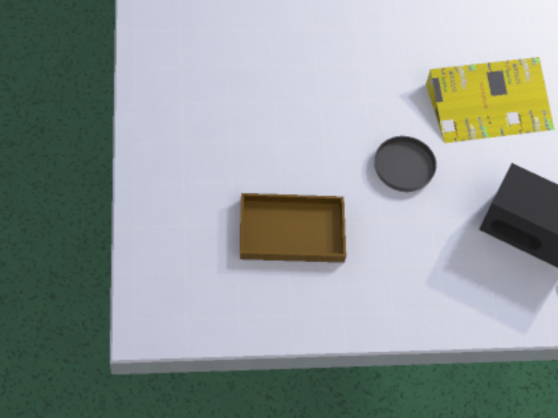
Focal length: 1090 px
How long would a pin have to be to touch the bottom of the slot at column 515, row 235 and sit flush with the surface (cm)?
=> 1
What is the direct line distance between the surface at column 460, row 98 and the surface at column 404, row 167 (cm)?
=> 10
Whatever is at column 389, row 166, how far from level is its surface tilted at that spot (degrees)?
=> 0
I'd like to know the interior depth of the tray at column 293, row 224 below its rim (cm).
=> 1
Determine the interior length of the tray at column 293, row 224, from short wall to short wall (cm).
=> 9
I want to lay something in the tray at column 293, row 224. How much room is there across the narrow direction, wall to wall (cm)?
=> 6
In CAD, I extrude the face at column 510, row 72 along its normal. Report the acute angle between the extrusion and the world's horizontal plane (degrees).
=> 71
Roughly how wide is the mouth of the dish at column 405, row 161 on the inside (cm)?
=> 6
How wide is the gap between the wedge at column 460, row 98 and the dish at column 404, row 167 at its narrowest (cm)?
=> 2
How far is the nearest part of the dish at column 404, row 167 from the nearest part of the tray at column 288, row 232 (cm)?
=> 4
